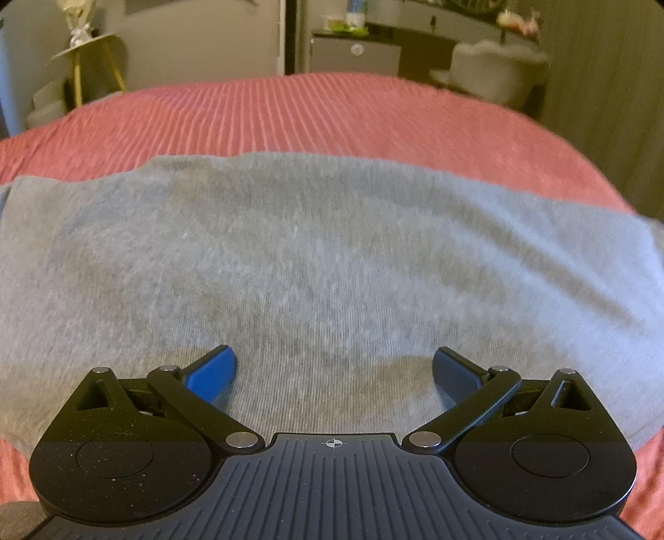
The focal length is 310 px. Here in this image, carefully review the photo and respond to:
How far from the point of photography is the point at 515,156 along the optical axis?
317mm

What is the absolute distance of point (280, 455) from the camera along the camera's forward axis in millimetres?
57

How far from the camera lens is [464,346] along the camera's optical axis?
16.3 centimetres

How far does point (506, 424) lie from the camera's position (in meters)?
0.061

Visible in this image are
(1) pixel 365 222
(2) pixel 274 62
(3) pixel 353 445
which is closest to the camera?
(3) pixel 353 445

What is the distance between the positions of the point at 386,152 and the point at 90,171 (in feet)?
1.039

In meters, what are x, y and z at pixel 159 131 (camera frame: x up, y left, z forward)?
(0.174, 0.210, 0.300)

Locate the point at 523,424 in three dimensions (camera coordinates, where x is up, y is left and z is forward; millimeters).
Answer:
(-36, -46, 59)

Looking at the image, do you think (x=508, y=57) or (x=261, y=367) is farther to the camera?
(x=508, y=57)

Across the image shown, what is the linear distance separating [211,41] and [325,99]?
5.246ft

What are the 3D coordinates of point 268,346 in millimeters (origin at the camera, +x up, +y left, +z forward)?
(-35, 34, 153)

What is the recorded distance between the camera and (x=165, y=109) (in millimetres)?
351

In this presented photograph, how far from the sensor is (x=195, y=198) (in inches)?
8.25

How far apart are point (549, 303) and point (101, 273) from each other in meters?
0.309

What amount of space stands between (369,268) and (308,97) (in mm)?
310

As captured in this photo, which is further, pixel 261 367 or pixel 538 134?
pixel 538 134

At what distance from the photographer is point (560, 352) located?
15.9 centimetres

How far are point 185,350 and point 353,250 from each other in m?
0.119

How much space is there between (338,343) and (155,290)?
0.362 ft

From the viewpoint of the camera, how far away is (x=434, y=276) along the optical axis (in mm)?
194

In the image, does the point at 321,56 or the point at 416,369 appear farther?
the point at 321,56

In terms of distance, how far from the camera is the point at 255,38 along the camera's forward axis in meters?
1.331

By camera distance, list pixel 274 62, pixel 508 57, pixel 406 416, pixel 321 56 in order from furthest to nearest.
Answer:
pixel 274 62 → pixel 321 56 → pixel 508 57 → pixel 406 416
